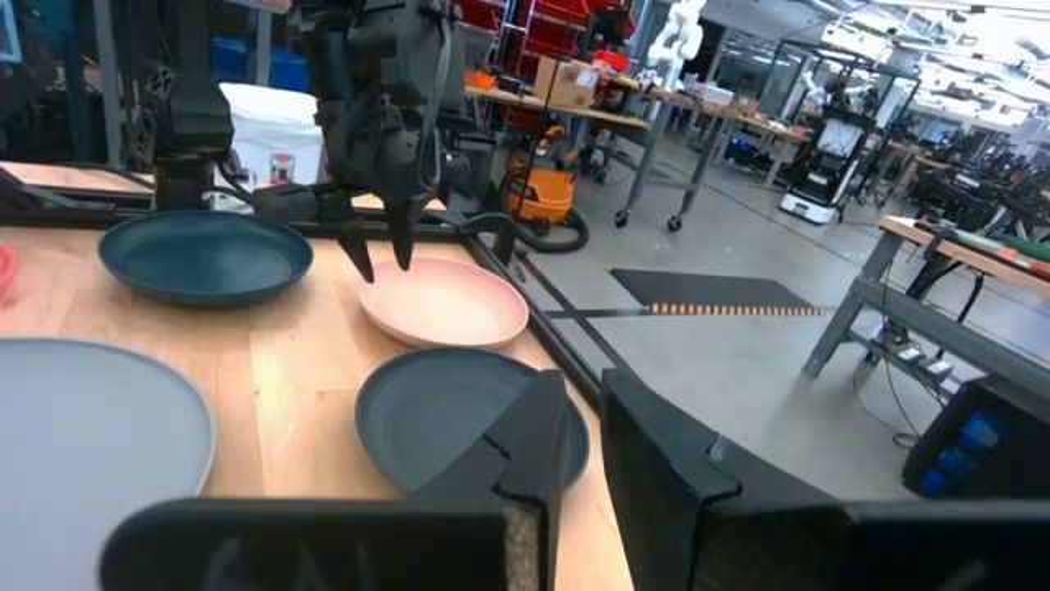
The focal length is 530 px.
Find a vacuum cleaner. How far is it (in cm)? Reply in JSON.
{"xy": [537, 186], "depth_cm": 316.6}
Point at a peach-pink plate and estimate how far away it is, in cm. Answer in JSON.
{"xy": [443, 304], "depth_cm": 62.2}
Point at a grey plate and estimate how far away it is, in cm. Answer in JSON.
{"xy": [107, 426], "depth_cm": 35.6}
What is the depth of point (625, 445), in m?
0.085
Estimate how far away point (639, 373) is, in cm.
218.8
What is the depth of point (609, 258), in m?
3.187
